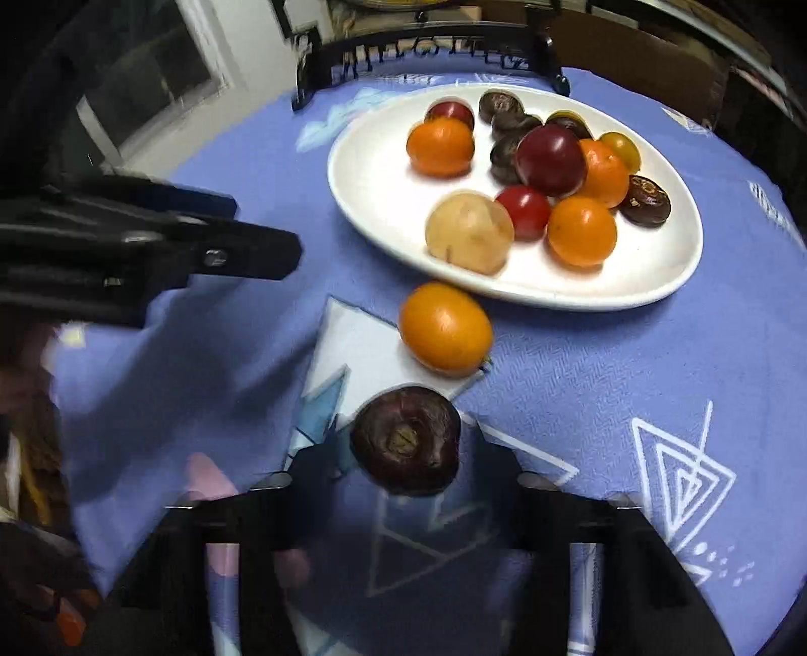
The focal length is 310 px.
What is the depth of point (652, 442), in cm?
10.4
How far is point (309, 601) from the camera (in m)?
0.097
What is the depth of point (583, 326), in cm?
13.5
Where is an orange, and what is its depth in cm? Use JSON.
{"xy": [444, 326], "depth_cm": 11.5}
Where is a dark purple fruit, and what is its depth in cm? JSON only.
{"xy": [404, 436], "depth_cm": 11.0}
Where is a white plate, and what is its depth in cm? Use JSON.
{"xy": [385, 199], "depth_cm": 18.0}
